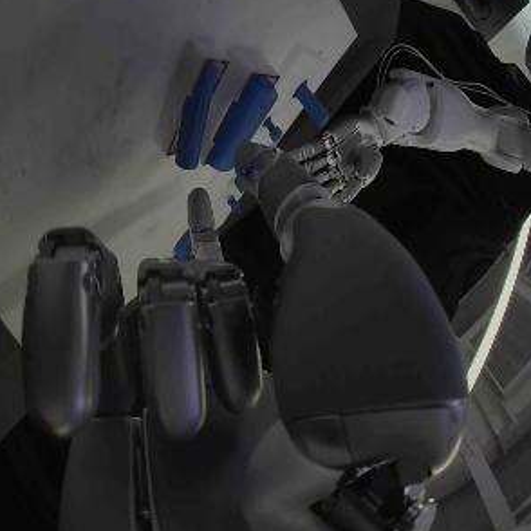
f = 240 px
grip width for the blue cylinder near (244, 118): 2 centimeters.
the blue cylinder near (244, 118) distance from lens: 15 centimeters.
